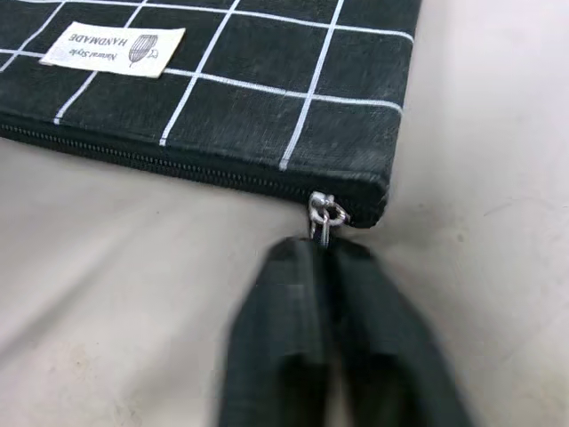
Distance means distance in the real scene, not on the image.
Can you estimate how far the point at (x=434, y=150) is from the point at (x=65, y=108)? 5.1 in
Which would the camera see as farther away: the point at (x=70, y=237) or the point at (x=542, y=370)? The point at (x=70, y=237)
Is the camera more than 10 in away from the point at (x=444, y=143)? Reply YES or NO. NO
Find the depth of the point at (x=290, y=218). 4.3 in
